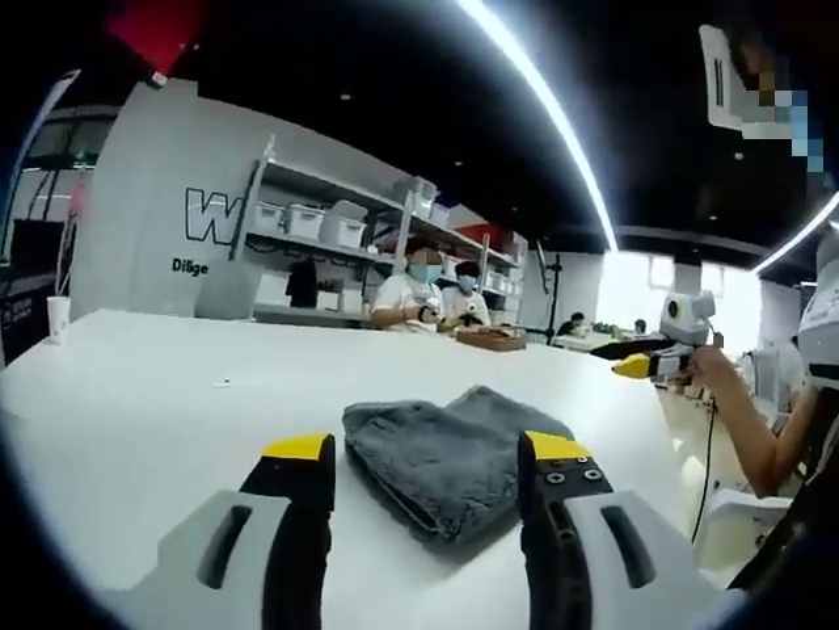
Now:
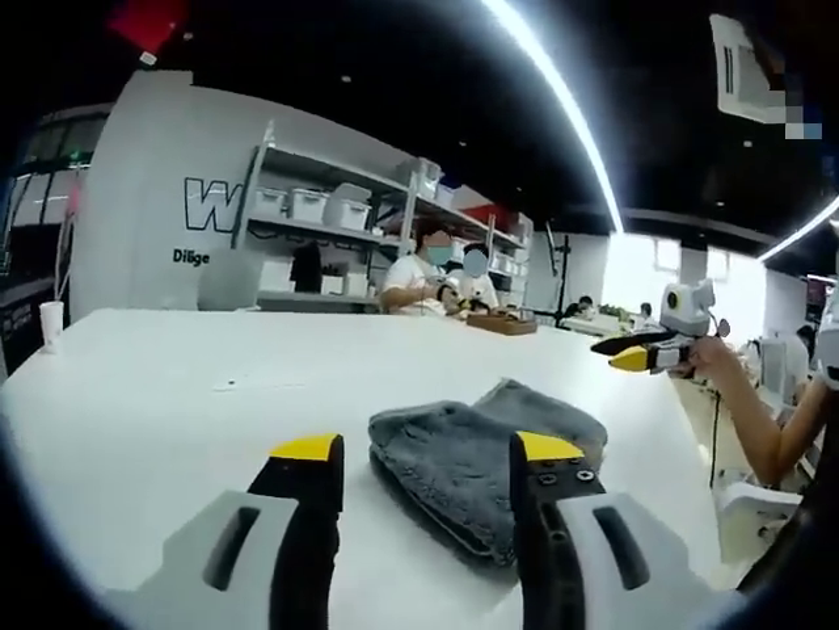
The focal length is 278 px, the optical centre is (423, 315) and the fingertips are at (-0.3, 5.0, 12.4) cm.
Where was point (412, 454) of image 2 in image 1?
[380, 442]
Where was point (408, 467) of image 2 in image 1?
[376, 455]
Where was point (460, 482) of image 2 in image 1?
[425, 472]
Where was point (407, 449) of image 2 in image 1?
[374, 438]
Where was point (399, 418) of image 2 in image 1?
[369, 410]
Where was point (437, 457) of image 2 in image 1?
[403, 447]
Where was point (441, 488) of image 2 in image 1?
[407, 477]
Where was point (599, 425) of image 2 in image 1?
[565, 429]
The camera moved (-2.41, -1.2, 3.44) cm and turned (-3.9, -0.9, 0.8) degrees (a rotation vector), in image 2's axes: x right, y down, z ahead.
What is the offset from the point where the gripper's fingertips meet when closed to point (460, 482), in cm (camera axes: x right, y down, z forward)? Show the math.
Match in image 1: (425, 472)
Lens distortion: too large to triangulate
Depth ≈ 16.5 cm
Right of the camera ≈ 2.5 cm
Down from the camera ≈ 11.5 cm
Offset = (right, down, depth) - fingertips = (2.5, 11.5, 16.5) - (-0.3, 5.0, 12.4) = (2.8, 6.5, 4.1) cm
Would closing now pinch that exact spot? no
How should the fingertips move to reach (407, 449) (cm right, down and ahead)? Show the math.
Match in image 1: (374, 438)
Lens distortion: small
Corrected for the turn = (374, 438) rotated by (3.9, 0.9, -0.8) degrees = (381, 416)
Shift in y = 416 - 449 = -33 px
Pixels from centre = 416 - 315 = 101 px
Depth = (focal length × move down - pixels from centre × move ahead) / shift = (278 × (-1.2) - 101 × 3.44) / (-33) = (-333.6 - 347.44) / (-33) = -681.04 / (-33) = 20.6 cm
Right of the camera ≈ -1.4 cm
Down from the camera ≈ 10.8 cm
Offset = (right, down, depth) - fingertips = (-1.4, 10.8, 20.6) - (-0.3, 5.0, 12.4) = (-1.1, 5.8, 8.2) cm
Would closing now pinch that exact spot? no
